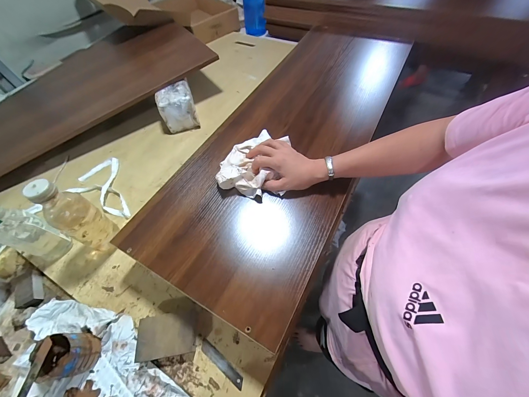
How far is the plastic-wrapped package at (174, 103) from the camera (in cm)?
71.9
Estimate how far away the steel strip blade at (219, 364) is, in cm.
40.1
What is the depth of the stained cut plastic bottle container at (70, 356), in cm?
39.7
